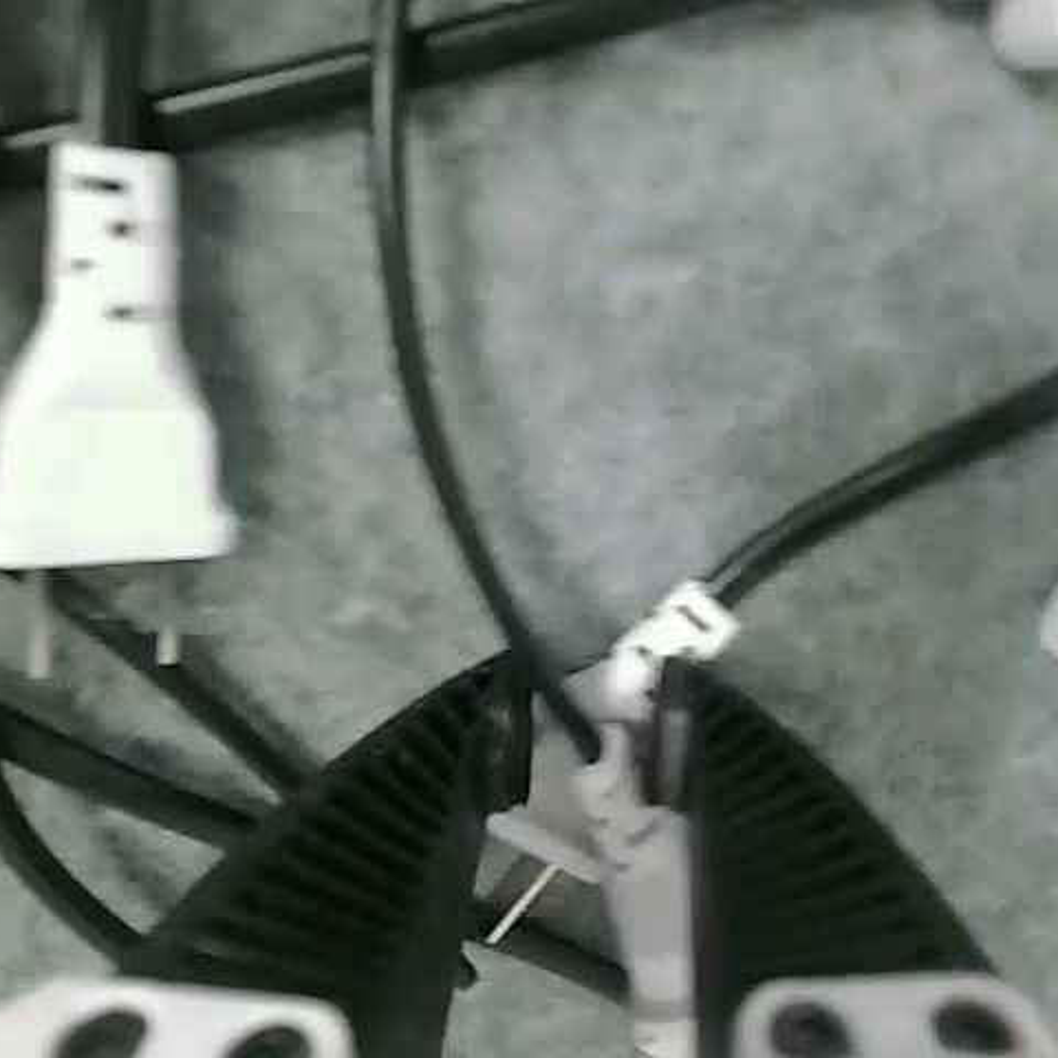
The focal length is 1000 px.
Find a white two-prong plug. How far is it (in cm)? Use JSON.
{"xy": [102, 461], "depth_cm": 11.9}
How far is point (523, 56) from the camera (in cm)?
11.6
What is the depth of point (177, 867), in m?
0.147
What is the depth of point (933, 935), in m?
0.086
